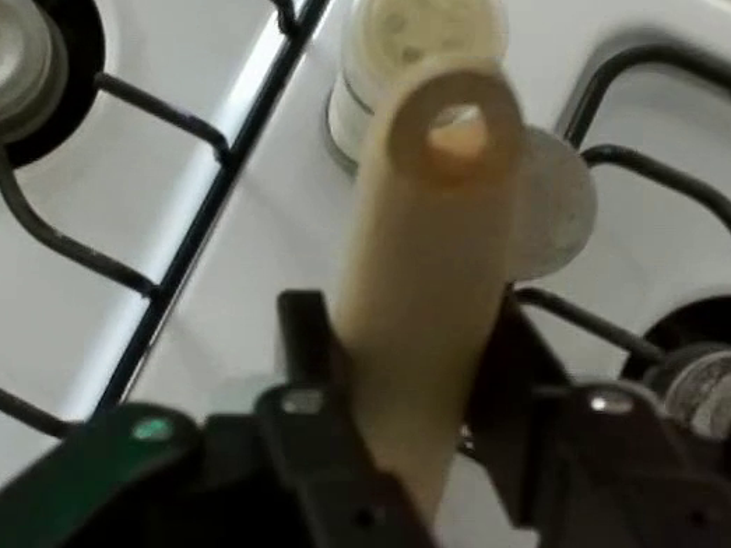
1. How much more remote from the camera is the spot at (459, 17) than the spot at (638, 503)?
17.8 cm.
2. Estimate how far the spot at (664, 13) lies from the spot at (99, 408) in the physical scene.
25.8 cm.
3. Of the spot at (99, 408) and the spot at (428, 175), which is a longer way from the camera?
The spot at (99, 408).
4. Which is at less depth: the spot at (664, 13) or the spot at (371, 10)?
The spot at (371, 10).
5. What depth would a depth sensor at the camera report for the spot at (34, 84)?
38.5 cm.
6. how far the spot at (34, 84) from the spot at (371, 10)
16.5 cm.
